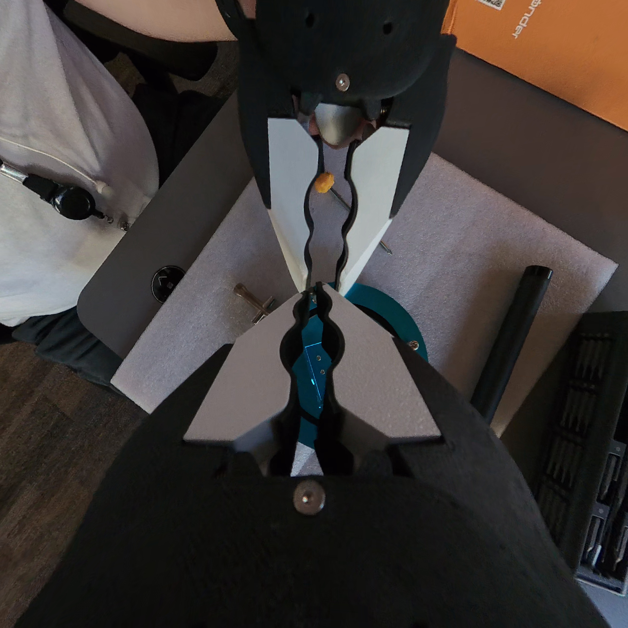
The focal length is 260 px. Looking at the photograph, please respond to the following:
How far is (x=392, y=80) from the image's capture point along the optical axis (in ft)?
0.364

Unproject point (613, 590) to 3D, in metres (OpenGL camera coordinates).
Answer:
(0.179, -0.165, -0.157)

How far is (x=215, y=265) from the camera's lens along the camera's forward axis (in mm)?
223

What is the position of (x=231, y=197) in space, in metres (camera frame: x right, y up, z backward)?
(-0.072, 0.102, -0.230)

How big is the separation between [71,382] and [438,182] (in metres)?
1.330

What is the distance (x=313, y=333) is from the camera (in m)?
0.188

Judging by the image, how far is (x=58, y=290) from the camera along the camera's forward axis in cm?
29.4

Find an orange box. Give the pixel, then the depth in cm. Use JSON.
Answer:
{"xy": [543, 51], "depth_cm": 19.2}

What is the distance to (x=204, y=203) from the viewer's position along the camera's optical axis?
9.11 inches

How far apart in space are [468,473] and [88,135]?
38.2cm

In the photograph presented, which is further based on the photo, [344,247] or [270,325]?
[344,247]

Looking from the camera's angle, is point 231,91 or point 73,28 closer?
point 73,28

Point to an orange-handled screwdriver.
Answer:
[323, 182]

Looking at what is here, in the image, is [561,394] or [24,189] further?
[24,189]

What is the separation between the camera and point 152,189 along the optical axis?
33.0 centimetres

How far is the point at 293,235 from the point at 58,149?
0.253 meters

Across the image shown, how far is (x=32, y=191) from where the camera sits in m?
0.226

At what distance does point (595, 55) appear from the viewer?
7.07 inches

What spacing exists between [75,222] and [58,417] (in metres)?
1.130

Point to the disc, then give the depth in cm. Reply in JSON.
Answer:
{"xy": [391, 305], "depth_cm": 18.5}
